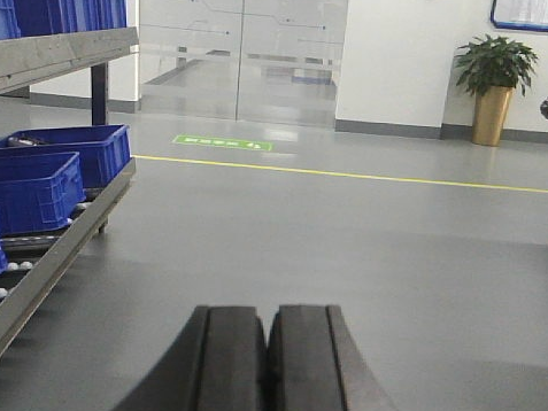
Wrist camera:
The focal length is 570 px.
What depth does the camera see pixel [61, 355] at? Report lengths in m. Roughly is fine. Just the number.
1.6
Please verify whether the lens is less than 1.3 m from pixel [30, 323].
no
hey which is further back, pixel [486, 24] or pixel [525, 340]
pixel [486, 24]
how far away is pixel [525, 340] from pixel [494, 12]
Report lengths in m. Roughly is fine. Just the number.
3.8
the depth at pixel [95, 379]? Report lengths in m. Roughly is fine. Just the number.
1.6
